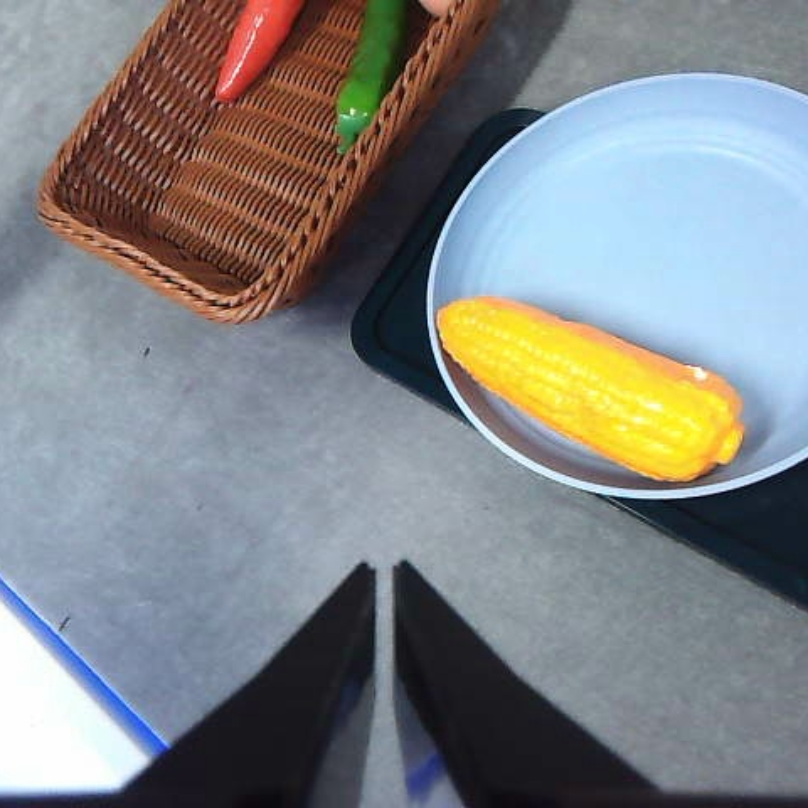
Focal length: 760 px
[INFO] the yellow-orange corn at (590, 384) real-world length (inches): 5.2
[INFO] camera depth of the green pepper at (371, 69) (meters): 0.410
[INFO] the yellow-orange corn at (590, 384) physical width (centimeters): 4.6
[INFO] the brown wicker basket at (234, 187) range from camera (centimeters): 45.7
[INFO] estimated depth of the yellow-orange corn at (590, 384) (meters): 0.301
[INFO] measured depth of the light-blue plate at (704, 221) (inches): 13.8
